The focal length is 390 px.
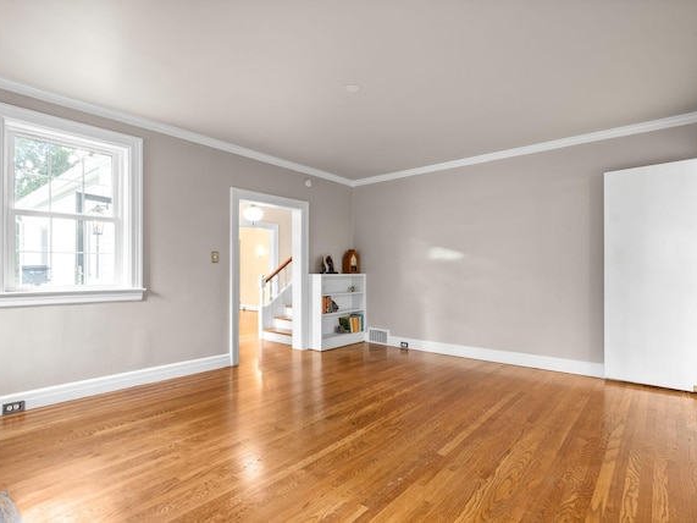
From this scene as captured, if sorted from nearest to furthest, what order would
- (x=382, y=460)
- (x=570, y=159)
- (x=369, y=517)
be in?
(x=369, y=517), (x=382, y=460), (x=570, y=159)

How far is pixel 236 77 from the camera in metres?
3.10

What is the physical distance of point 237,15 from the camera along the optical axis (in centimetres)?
233

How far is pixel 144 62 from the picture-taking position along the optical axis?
2.90 m

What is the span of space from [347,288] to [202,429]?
373 centimetres

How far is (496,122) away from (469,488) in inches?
133

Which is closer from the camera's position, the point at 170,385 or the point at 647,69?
the point at 647,69

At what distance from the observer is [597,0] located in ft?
7.12

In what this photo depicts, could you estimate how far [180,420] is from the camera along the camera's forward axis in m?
3.10

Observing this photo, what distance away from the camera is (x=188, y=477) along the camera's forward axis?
2266 mm

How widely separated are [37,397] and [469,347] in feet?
15.4

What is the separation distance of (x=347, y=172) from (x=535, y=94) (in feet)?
10.5

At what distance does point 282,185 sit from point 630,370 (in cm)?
466

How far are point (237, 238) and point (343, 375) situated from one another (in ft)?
6.98

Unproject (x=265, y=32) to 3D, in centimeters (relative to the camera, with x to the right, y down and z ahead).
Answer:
(-53, -147, 250)

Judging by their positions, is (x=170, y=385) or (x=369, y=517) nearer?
(x=369, y=517)

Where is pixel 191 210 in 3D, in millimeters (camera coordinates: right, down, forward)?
(-1792, -578, 4465)

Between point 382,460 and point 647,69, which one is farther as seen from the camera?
point 647,69

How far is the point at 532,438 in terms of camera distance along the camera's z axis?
9.00 feet

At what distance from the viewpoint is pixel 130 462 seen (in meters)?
2.45

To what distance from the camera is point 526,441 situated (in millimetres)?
2685

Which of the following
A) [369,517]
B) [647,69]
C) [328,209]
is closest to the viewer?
[369,517]

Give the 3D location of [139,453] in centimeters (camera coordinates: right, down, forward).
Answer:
(-136, 126, 257)
